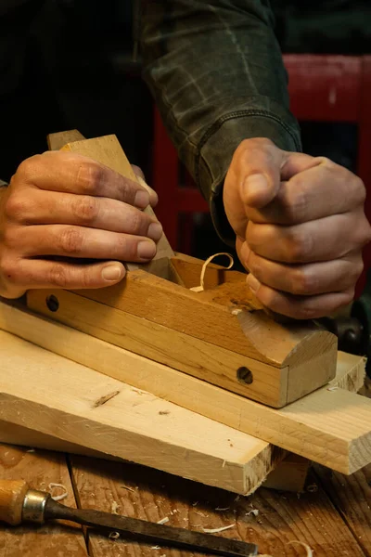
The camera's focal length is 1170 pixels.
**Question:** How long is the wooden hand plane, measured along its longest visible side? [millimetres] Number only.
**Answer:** 225

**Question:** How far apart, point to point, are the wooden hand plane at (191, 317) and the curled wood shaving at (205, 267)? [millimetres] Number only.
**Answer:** 63

